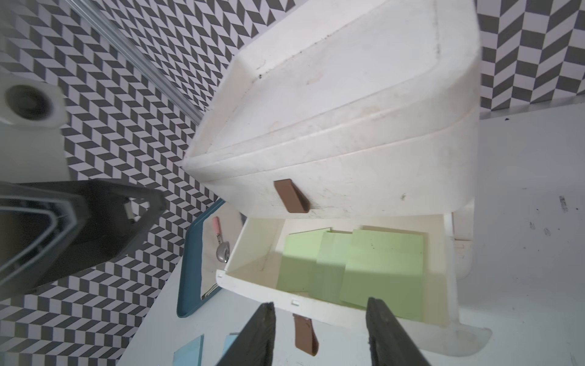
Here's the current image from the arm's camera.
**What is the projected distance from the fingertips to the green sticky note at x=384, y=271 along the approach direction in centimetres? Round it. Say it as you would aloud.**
Nine centimetres

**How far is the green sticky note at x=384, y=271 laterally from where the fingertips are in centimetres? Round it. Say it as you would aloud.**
Eight centimetres to the right

